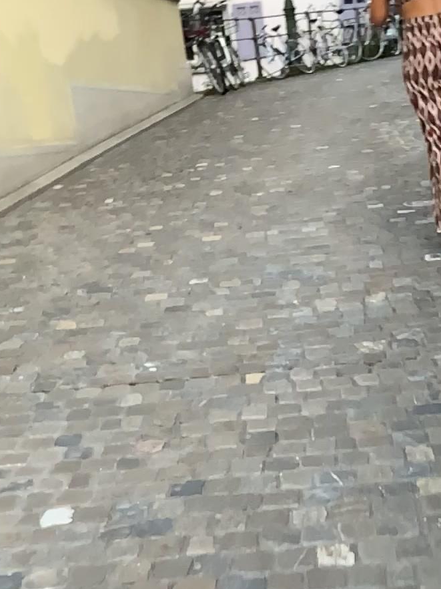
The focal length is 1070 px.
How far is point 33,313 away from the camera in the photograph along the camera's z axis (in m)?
4.67

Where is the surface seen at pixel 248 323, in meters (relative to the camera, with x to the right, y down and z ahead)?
(0.11, 0.11, 4.18)

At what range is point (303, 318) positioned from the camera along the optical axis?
4162 mm

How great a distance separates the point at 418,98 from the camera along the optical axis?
4677 mm

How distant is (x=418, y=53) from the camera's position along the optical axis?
4644mm

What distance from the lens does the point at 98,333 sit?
4.28 metres

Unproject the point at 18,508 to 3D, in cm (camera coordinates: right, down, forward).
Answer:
(-54, 58, 287)

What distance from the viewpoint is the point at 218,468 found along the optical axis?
298 centimetres

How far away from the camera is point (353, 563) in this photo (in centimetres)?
242

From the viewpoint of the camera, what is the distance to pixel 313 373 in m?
3.59

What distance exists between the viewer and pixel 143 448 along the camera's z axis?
317 centimetres
